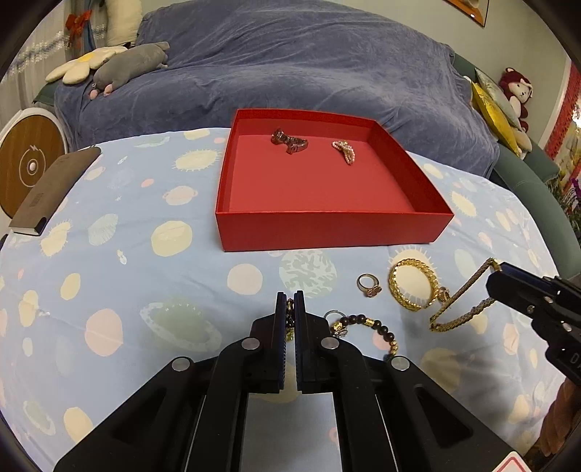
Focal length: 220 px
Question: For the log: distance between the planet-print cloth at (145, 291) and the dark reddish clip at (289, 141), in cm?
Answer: ~28.3 cm.

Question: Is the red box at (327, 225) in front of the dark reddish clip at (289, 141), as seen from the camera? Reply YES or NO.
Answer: YES.

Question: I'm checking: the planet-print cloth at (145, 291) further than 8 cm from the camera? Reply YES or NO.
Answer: YES.

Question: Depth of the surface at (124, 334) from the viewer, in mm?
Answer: ~137 mm.

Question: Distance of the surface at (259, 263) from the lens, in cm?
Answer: ~19.7 cm.

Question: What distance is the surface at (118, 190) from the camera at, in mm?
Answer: ~233 mm.

